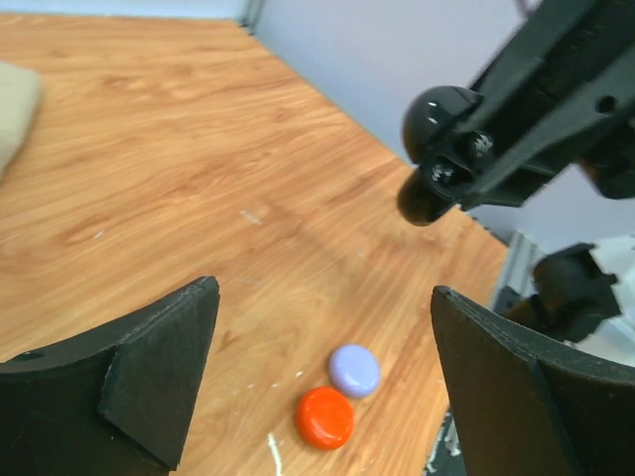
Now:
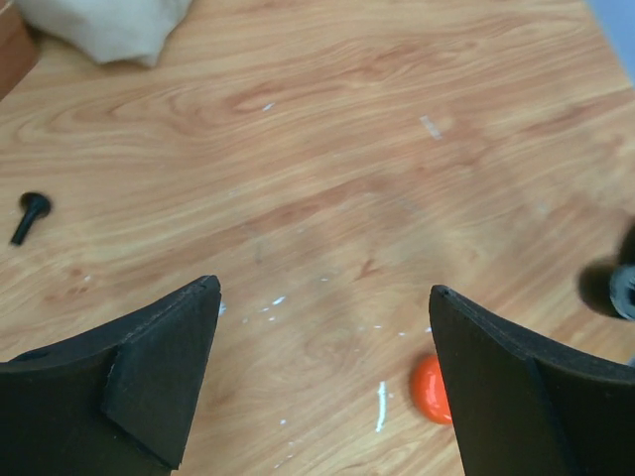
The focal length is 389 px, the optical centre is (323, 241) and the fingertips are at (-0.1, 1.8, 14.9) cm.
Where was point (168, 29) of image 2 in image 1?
out of view
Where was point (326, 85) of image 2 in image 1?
[151, 206]
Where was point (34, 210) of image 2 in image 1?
out of view
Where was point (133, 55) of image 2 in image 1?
out of view
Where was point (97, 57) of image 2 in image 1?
out of view
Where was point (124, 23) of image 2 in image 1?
out of view
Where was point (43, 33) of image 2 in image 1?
out of view
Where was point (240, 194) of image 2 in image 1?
[85, 311]
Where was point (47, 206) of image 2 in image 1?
out of view
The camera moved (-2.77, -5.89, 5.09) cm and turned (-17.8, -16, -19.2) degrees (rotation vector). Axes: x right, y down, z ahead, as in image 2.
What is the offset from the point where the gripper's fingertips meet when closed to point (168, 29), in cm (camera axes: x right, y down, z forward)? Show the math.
Same point in image 1: out of view, so can't triangulate
Estimated depth ≈ 27.2 cm
Right of the camera ≈ -11.0 cm
Down from the camera ≈ -15.1 cm
Offset = (right, down, depth) - fingertips = (-11.0, -15.1, 27.2) - (-0.1, 1.8, 14.9) = (-10.9, -16.9, 12.3) cm
Between the fingers? no
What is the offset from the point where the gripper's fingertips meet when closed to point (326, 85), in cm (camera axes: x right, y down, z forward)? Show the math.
Same point in image 1: (151, 206)
Lens distortion: small
Corrected for the turn = (151, 206) rotated by (17.8, 16, 19.2) degrees = (299, 46)
Shift in y = 46 - 85 = -39 px
Pixels from centre = 46 - 241 = -195 px
Depth = (focal length · move down - pixels from centre · move ahead) / shift = (389 · (-5.89) - (-195) · 5.09) / (-39) = (-2291.21 - (-992.55)) / (-39) = -1298.66 / (-39) = 33.3 cm
Right of the camera = (x - centre x) · depth / focal length = (326 - 323) · 33.3 / 389 = 0.3 cm
Down from the camera = (y - centre y) · depth / focal length = (85 - 241) · 33.3 / 389 = -13.4 cm
Offset = (right, down, depth) - fingertips = (0.3, -13.4, 33.3) - (-0.1, 1.8, 14.9) = (0.4, -15.2, 18.4) cm
Between the fingers? no
